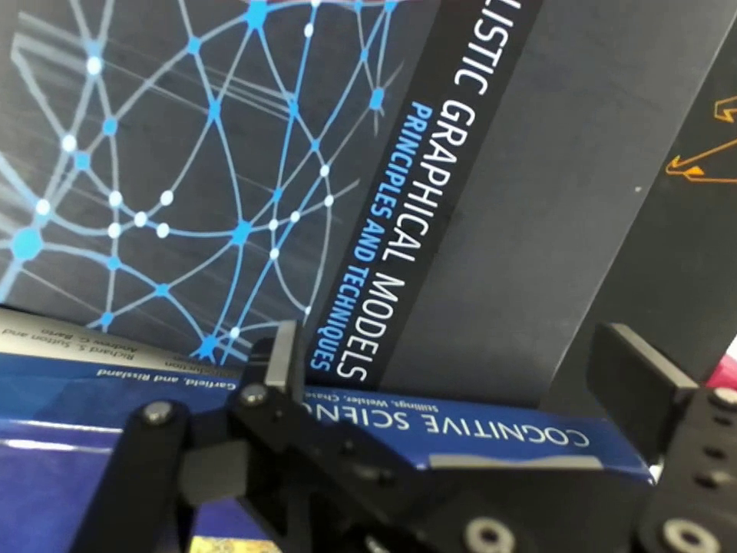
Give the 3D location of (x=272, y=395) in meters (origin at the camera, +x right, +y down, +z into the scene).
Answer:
(-0.021, 0.026, 0.112)

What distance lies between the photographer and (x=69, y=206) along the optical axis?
0.160 meters

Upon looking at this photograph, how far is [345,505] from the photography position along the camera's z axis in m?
0.083

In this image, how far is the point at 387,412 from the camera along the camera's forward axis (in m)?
0.182

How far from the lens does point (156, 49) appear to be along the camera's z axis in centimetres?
15.3

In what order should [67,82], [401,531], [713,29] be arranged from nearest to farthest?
[401,531]
[67,82]
[713,29]

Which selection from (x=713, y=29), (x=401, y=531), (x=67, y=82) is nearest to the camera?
(x=401, y=531)

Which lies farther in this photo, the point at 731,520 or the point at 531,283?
the point at 531,283

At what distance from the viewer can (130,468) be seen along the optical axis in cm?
8.8

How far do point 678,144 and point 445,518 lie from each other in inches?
9.22

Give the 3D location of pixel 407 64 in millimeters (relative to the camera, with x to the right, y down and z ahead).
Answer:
(12, -67, 167)

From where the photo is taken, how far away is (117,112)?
0.510 feet

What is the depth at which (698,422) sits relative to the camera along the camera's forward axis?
0.102 metres

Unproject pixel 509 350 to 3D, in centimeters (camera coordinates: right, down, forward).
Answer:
(5.3, 2.8, 20.2)

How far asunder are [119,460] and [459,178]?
0.133 m

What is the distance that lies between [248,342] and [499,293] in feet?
0.302

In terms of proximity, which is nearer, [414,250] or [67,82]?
[67,82]

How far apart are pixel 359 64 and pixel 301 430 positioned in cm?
11.7

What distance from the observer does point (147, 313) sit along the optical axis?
17.4 centimetres

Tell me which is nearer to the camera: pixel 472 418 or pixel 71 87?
pixel 71 87

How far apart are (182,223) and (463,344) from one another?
4.28 inches

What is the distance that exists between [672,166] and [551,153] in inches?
3.94

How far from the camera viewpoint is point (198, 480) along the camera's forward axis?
0.340ft
